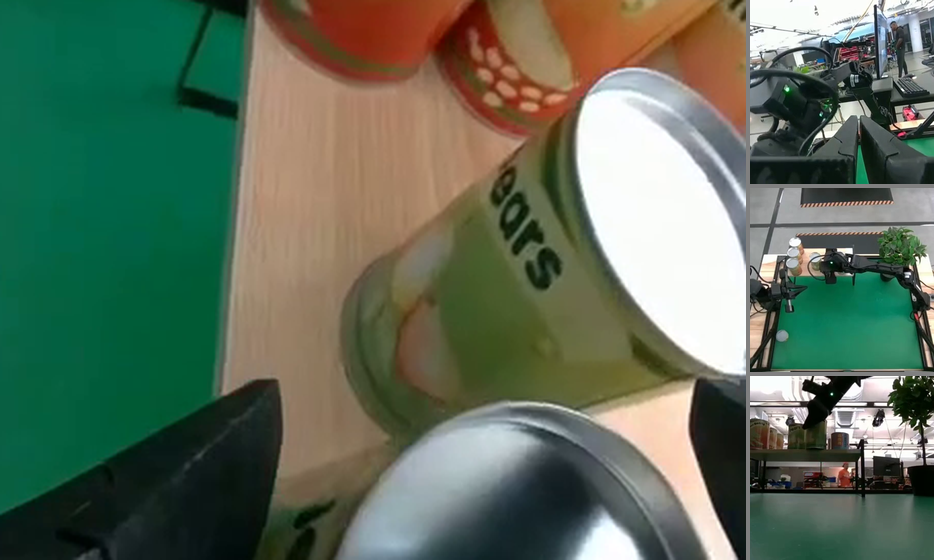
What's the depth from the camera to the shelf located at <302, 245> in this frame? 20.1 cm
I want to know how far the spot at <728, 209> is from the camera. 14.5 cm
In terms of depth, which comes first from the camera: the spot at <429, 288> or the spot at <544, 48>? The spot at <429, 288>
